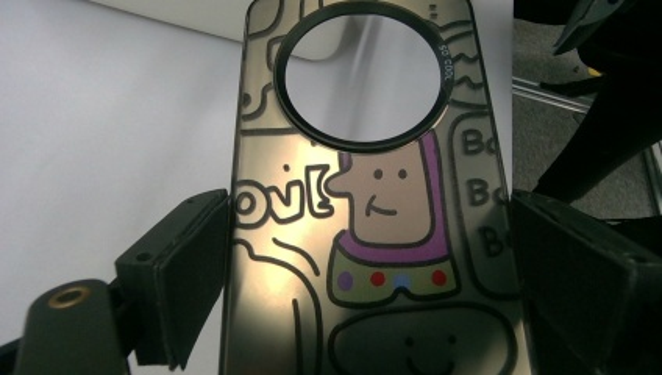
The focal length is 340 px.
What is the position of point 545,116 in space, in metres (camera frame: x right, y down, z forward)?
(0.670, -0.223, 1.052)

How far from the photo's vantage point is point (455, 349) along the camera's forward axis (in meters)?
0.076

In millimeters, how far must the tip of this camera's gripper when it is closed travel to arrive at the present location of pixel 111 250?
147

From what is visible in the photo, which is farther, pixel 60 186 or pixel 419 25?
pixel 60 186

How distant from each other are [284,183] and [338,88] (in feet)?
0.586

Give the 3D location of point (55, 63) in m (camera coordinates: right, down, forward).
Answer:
(-0.193, -0.087, 0.235)

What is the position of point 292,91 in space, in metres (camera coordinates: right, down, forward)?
(-0.028, -0.070, 0.247)

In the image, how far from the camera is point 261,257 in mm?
84

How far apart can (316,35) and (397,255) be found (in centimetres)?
19.9

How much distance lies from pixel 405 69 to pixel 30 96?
26.2 cm

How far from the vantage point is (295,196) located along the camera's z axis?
0.291 ft

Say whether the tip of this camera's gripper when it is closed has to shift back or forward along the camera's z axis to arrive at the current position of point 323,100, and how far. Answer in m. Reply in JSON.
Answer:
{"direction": "forward", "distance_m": 0.132}

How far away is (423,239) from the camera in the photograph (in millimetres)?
84

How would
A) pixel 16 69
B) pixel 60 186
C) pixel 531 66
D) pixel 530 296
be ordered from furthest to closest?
pixel 531 66 → pixel 16 69 → pixel 60 186 → pixel 530 296

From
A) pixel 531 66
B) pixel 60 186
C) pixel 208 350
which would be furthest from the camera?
pixel 531 66

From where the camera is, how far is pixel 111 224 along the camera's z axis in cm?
18.8

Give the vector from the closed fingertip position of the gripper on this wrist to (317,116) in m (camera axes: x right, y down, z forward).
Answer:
(-0.019, -0.058, 0.125)

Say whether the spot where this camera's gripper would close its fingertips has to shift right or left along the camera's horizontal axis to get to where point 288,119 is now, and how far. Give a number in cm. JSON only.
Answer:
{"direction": "left", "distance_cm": 2.2}

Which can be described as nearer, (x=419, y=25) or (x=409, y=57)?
(x=419, y=25)

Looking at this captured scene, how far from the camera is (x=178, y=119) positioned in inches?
8.84

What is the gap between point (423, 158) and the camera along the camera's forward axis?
0.298 ft

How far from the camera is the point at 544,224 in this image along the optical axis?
2.78 inches

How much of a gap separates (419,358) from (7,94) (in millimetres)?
289

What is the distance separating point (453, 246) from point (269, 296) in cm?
4.6

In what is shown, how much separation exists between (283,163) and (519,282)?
0.066 metres

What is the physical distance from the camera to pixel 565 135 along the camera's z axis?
1.026m

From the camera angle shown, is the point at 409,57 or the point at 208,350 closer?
the point at 208,350
